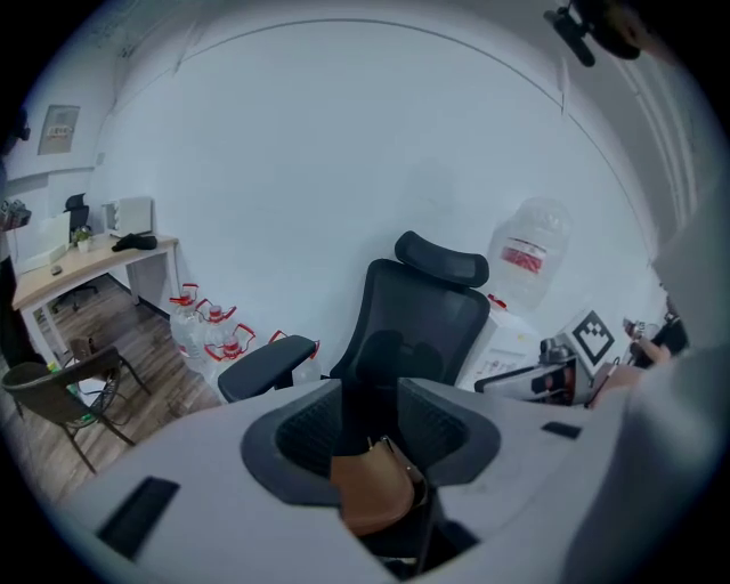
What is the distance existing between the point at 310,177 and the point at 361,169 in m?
0.214

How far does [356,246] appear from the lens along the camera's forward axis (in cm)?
72.3

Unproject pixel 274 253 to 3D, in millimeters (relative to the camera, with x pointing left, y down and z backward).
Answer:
(439, -185, -740)

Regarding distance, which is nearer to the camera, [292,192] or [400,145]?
[400,145]

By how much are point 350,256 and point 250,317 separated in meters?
0.656

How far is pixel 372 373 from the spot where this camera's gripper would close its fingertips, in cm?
59.1

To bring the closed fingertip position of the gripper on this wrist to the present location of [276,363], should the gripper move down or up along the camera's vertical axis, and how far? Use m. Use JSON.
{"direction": "down", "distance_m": 0.092}

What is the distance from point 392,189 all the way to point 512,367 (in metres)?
0.953

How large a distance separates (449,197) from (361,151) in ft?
1.378

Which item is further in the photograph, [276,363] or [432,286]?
[432,286]

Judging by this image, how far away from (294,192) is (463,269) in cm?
76.4

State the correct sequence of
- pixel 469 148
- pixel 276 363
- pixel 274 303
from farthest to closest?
pixel 274 303 → pixel 469 148 → pixel 276 363

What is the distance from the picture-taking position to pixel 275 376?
0.286m

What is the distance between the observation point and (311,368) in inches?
27.44

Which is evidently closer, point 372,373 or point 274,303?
point 372,373

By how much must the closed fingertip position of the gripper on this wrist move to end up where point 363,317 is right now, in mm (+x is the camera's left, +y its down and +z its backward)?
(25, 47, -577)

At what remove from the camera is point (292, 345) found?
391 millimetres

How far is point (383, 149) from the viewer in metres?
0.579

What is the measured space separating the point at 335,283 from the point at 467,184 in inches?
28.97

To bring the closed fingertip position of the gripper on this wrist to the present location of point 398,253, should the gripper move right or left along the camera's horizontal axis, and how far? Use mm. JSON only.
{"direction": "right", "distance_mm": 107}

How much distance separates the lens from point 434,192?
24.91 inches

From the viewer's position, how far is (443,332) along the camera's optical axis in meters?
0.634

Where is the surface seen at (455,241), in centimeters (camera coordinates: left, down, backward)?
(-39.2, -23.1, -69.8)

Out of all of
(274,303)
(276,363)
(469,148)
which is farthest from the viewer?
(274,303)

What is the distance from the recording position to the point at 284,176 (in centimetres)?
62.2

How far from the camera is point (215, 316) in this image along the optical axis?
667 millimetres

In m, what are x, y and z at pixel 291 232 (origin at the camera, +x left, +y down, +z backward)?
(0.340, -0.273, -0.707)
